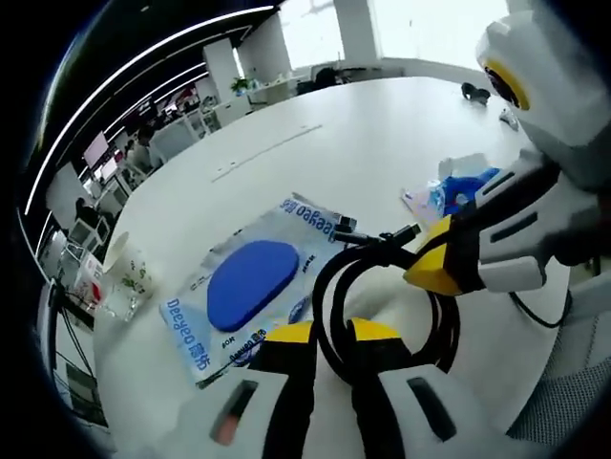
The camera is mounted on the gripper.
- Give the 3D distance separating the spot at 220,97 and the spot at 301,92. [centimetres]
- They're about 326.0 centimeters apart.
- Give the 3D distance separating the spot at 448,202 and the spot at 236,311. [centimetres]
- They're about 23.4 centimeters apart.
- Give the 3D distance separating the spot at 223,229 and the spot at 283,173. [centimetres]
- They're about 13.5 centimeters apart.
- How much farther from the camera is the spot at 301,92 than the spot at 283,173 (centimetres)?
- Around 181.2 centimeters, I think.
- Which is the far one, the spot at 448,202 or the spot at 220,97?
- The spot at 220,97 is deeper.
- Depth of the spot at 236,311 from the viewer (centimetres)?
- 16.2 centimeters.
